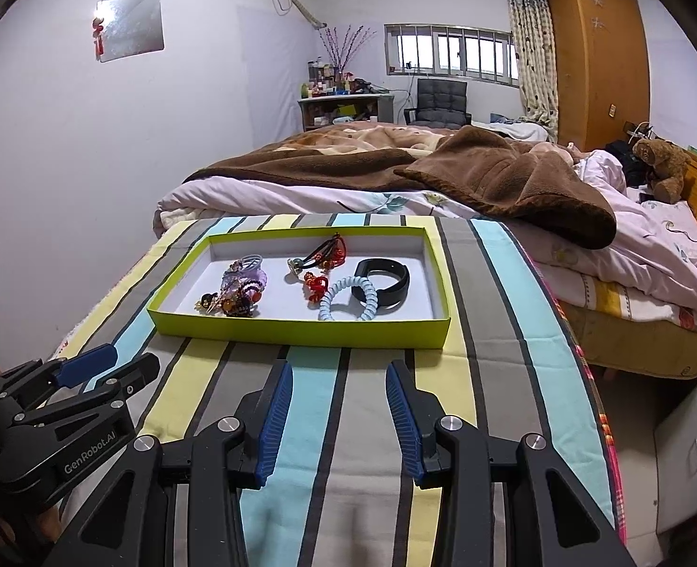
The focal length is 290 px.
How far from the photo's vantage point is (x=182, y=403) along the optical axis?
192mm

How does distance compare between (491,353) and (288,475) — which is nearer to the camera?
(288,475)

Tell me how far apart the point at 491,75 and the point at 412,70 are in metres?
0.73

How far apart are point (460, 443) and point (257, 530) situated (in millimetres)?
140

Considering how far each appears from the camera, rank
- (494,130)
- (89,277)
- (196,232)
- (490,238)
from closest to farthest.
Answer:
(490,238)
(196,232)
(89,277)
(494,130)

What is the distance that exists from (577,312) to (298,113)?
2.50 meters

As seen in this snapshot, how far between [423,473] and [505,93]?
282.7 centimetres

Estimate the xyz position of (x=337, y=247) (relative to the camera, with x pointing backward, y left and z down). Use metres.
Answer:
(-0.326, 0.012, -0.040)

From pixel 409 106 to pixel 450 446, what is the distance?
2.81 m

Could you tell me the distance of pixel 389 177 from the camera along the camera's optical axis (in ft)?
2.21

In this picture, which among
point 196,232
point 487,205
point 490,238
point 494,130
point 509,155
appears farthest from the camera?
point 494,130

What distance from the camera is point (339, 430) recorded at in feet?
0.58

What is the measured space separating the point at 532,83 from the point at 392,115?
1328 mm

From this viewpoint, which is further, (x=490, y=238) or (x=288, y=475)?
(x=490, y=238)

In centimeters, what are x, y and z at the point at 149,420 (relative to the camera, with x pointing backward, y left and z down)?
(-17.5, 16.0, 11.0)

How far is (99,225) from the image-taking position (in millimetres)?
935

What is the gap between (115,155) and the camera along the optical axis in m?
0.91

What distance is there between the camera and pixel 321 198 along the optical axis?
1.992 ft

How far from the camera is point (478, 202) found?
1.747 ft

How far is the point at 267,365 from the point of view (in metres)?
0.22

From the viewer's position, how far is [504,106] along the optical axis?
1.93m

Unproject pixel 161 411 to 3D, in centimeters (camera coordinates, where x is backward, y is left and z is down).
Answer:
(-18.3, 15.1, 10.2)

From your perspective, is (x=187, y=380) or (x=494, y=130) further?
(x=494, y=130)
